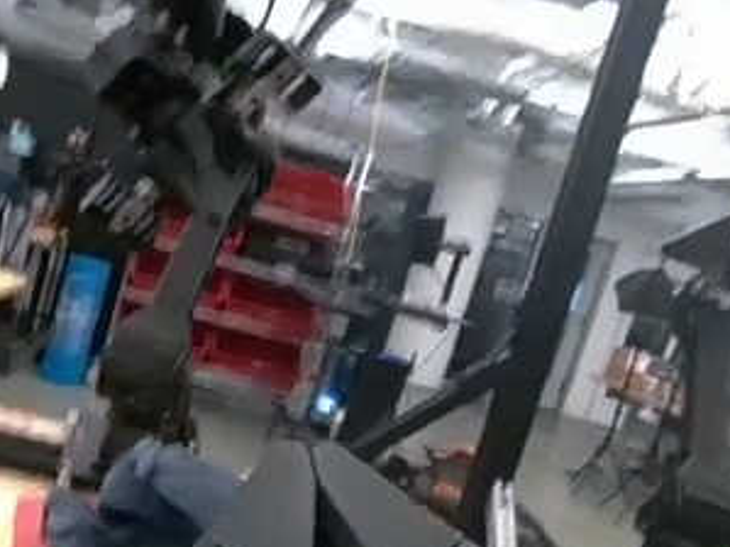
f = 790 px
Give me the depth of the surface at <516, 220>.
around 5.20 metres

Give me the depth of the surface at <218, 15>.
around 0.56 metres

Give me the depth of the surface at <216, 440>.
around 4.09 metres

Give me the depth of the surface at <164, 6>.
around 0.55 metres

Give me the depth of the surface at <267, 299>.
around 4.91 metres

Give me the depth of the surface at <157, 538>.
around 0.47 metres

